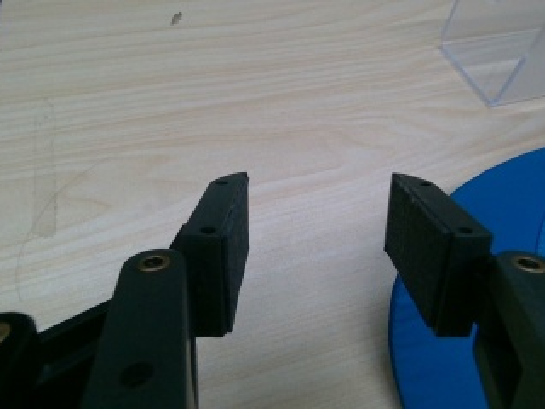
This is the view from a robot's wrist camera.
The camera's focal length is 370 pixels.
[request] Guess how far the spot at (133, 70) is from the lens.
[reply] 22.8 cm
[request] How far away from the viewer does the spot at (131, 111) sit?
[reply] 20.9 cm
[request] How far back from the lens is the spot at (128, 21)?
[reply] 25.5 cm
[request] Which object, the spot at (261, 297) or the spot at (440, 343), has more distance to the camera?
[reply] The spot at (261, 297)
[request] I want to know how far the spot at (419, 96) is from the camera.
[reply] 22.3 cm
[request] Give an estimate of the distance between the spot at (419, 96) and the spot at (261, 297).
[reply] 15.8 cm
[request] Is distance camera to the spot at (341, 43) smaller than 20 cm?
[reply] No
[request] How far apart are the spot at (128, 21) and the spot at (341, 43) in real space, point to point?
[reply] 14.5 cm
